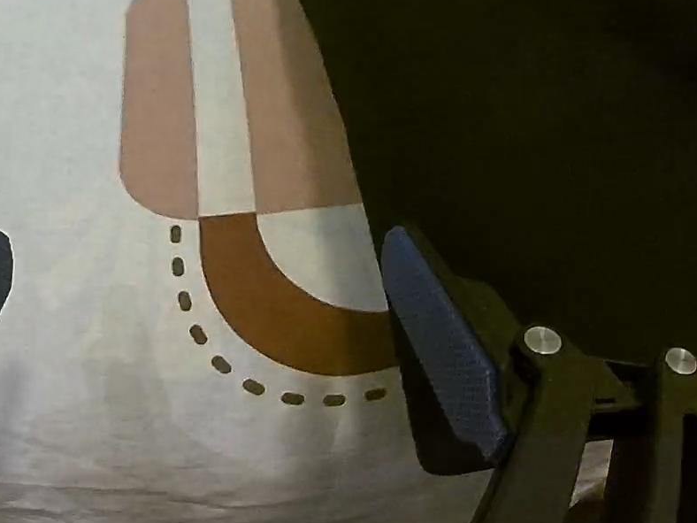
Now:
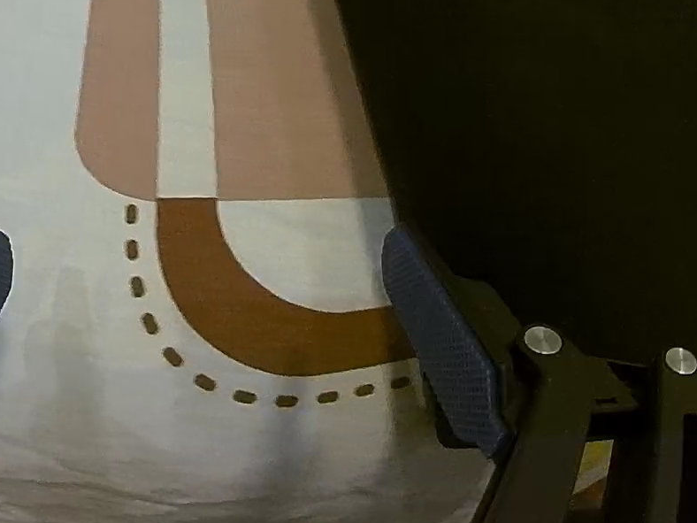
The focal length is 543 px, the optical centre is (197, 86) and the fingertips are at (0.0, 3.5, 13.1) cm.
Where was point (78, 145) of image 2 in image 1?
[122, 175]
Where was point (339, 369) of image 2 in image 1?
[386, 366]
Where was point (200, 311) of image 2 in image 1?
[246, 319]
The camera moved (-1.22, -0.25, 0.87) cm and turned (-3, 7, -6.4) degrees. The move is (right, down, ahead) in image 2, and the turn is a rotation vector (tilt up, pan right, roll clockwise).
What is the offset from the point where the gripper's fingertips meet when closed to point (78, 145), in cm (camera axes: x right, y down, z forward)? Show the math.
Same point in image 1: (122, 175)
Lens distortion: small
With the camera's turn undone = (122, 175) rotated by (3, -7, 6.4) degrees = (46, 135)
Parallax in x = 46 − 78 = -32 px
Pixels from centre = 46 − 197 = -151 px
Depth = (focal length × move right − pixels from centre × move ahead) ÷ parallax = (543 × (-1.22) − (-151) × 0.87) ÷ (-32) = (-662.46 − (-131.37)) ÷ (-32) = -531.09 ÷ (-32) = 16.6 cm
Right of the camera = (x − centre x) × depth ÷ focal length = (78 − 197) × 16.6 ÷ 543 = -3.6 cm
Down from the camera = (y − centre y) × depth ÷ focal length = (145 − 86) × 16.6 ÷ 543 = 1.8 cm
From the fingertips = (right, down, depth) − fingertips = (-3.6, 1.8, 16.6) − (0.0, 3.5, 13.1) = (-3.6, -1.7, 3.5) cm
Would the fingertips close on that exact spot? no
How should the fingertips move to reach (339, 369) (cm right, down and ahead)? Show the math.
Same point in image 1: (386, 366)
Lens distortion: too large to triangulate
Depth ≈ 13.9 cm
Right of the camera ≈ 4.1 cm
Down from the camera ≈ 8.2 cm
From the fingertips = (right, down, depth) − fingertips = (4.1, 8.2, 13.9) − (0.0, 3.5, 13.1) = (4.1, 4.7, 0.8) cm
Would the fingertips close on that exact spot? no
